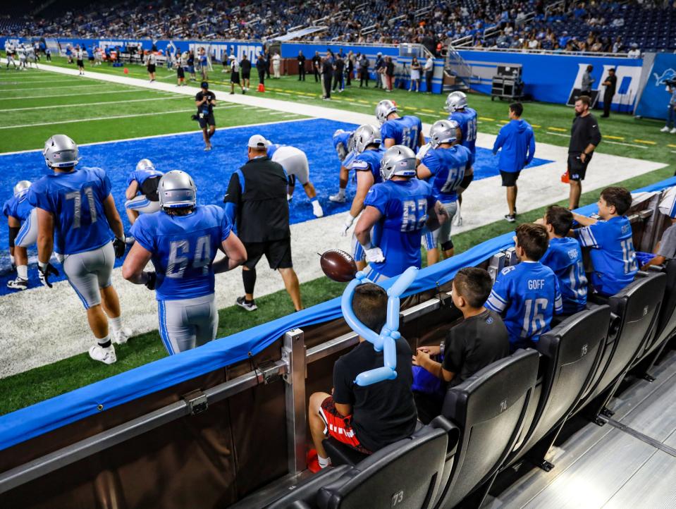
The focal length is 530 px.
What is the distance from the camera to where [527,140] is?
27.6 feet

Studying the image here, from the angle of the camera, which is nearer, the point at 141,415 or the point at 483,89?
the point at 141,415

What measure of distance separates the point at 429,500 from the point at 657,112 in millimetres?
21406

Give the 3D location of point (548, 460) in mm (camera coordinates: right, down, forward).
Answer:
(1434, 1402, 3584)

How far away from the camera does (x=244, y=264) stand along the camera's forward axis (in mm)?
5441

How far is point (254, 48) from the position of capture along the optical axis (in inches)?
1406

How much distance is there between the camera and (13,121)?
1688 centimetres

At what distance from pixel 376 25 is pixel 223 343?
36.7 metres

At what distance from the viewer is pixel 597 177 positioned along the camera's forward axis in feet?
37.8

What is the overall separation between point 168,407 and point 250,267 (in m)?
3.35

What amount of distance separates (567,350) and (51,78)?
3302 cm

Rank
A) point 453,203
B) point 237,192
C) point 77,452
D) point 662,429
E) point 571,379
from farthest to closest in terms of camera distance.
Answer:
point 453,203, point 237,192, point 662,429, point 571,379, point 77,452

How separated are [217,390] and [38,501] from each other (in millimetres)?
804

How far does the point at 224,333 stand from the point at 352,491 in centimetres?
386

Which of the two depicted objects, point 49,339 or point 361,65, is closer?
point 49,339

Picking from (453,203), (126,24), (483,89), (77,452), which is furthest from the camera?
(126,24)

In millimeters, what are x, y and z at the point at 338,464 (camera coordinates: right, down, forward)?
(0, 1089, 2727)

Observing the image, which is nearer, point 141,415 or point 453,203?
point 141,415

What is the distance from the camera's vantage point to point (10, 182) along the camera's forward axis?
10570 mm

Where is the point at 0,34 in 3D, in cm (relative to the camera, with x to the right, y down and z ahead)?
(-4324, -2821, 6725)

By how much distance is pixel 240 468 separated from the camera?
9.25 feet

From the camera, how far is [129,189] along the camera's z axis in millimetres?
6293

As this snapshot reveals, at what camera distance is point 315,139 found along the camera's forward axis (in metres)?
14.6
